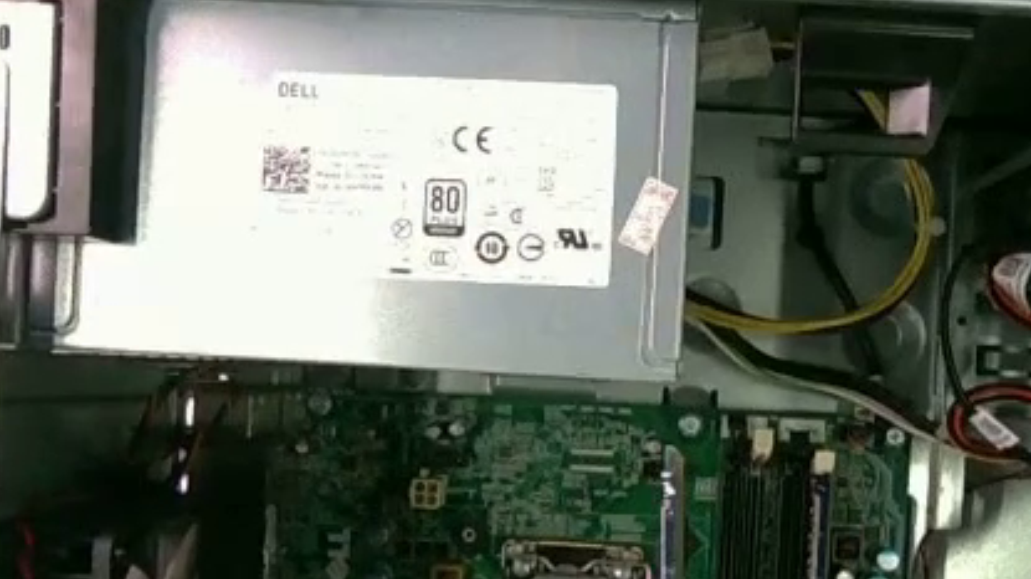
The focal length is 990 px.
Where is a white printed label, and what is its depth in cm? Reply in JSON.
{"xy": [436, 180], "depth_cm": 20.7}
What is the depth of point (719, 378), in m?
0.359
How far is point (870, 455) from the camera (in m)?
0.350
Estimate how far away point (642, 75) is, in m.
0.206
